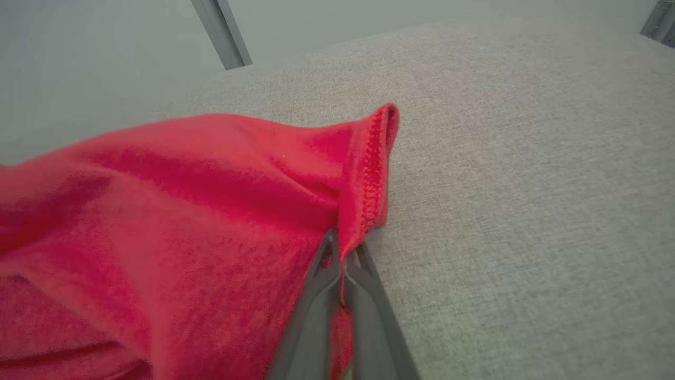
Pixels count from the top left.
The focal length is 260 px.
Operator: Is it the surface at (x=601, y=330) or the surface at (x=474, y=188) that's farther from the camera?
Robot: surface at (x=474, y=188)
Operator: How far into the scene is the surface at (x=493, y=315), counting from the camera? Report lengths in millimetres.
Robot: 90
Operator: Checking: how far is the surface at (x=474, y=188) from the surface at (x=607, y=116)? Report lengths in millimetres.
Robot: 99
Operator: The surface at (x=359, y=16) is how far from the camera? Report lengths in millimetres.
Robot: 517
Operator: Based on this photo, what's the distance between the surface at (x=601, y=330) and the surface at (x=493, y=315)? Report lengths in millimetres.
Robot: 35
